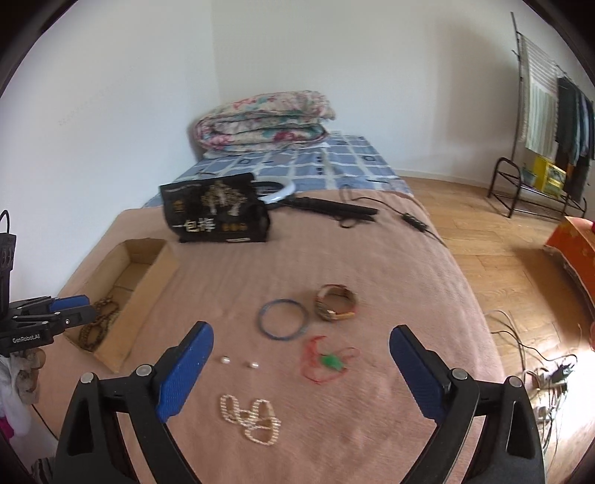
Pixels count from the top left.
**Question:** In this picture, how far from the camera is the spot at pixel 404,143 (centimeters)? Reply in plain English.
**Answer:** From where the picture was taken, the spot at pixel 404,143 is about 143.9 cm away.

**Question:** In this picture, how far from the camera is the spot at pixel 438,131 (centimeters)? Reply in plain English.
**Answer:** From where the picture was taken, the spot at pixel 438,131 is about 131.1 cm away.

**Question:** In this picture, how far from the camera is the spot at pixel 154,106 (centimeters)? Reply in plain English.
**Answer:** From where the picture was taken, the spot at pixel 154,106 is about 70.8 cm away.

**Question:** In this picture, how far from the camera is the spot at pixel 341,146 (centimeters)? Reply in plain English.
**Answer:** From where the picture was taken, the spot at pixel 341,146 is about 116.3 cm away.

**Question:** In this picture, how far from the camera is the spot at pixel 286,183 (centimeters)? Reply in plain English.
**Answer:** From where the picture was taken, the spot at pixel 286,183 is about 66.5 cm away.

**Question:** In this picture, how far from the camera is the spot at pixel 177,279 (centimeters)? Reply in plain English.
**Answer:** From where the picture was taken, the spot at pixel 177,279 is about 39.3 cm away.

